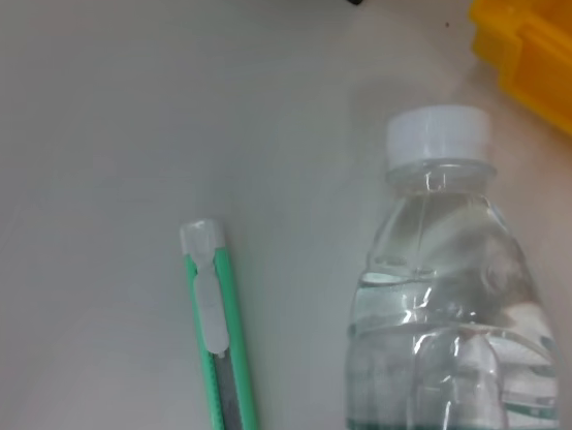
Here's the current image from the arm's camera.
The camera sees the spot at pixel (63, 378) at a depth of 232mm.
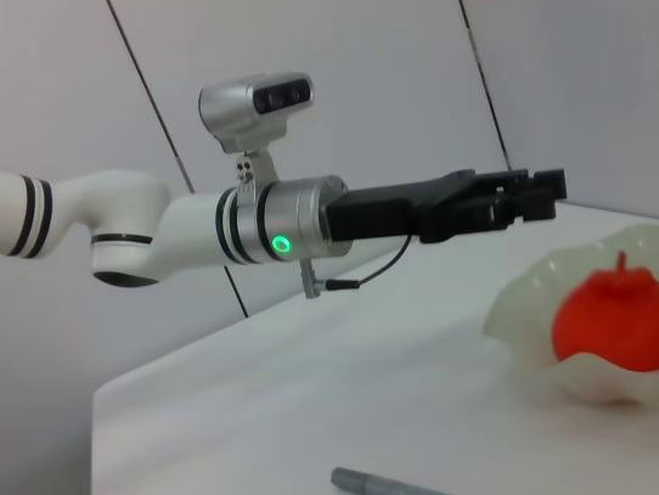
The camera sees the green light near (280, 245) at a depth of 530mm.
